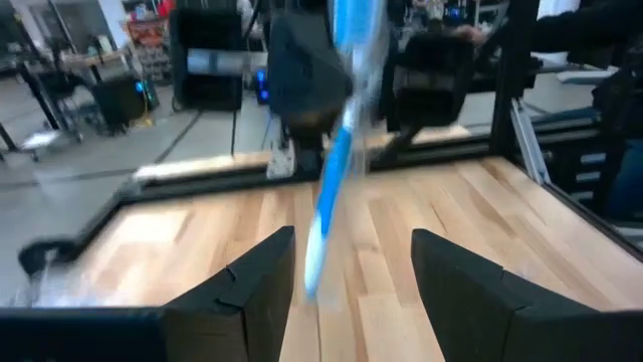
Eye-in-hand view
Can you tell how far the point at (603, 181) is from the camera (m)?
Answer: Its depth is about 0.648m.
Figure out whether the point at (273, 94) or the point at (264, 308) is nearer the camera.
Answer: I'd say the point at (264, 308).
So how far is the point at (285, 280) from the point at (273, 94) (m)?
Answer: They're about 0.138m apart.
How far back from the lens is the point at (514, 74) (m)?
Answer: About 0.542m from the camera.
